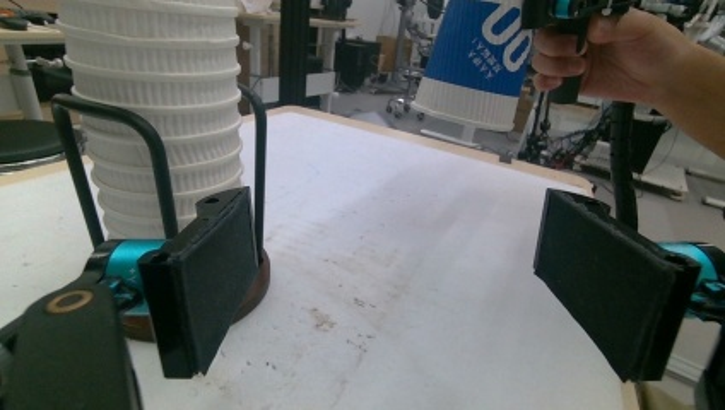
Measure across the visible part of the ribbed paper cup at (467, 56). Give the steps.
Actual size ≈ 6.1 cm
Opposite edges: (434, 48), (524, 70)
Apparent size = √((524 - 434)² + (70 - 48)²) = 93 px
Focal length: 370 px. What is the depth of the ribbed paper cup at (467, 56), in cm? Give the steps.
Depth = focal length × actual size / apparent size = 370 × 6.1 / 93 = 24.3 cm
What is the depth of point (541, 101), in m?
1.694
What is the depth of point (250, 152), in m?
0.477
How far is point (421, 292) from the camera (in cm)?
27.3
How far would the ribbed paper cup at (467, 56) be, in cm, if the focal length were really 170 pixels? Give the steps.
Depth = focal length × actual size / apparent size = 170 × 6.1 / 93 = 11.2 cm
